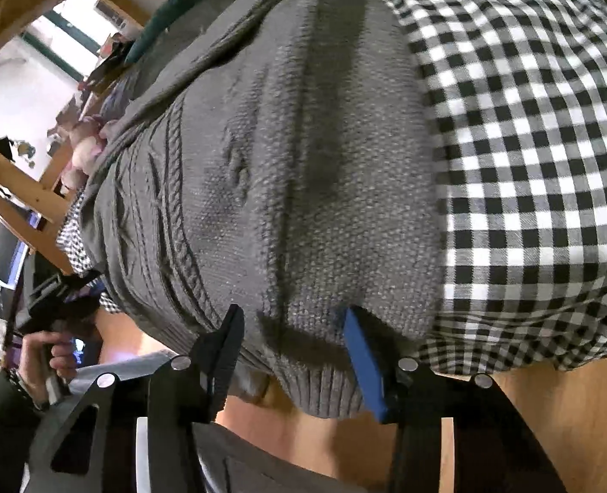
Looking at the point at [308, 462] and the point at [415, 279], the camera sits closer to the point at [415, 279].
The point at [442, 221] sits 9.6 cm from the camera.
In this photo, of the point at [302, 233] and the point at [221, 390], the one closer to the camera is the point at [221, 390].
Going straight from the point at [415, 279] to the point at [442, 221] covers 2.6 cm.
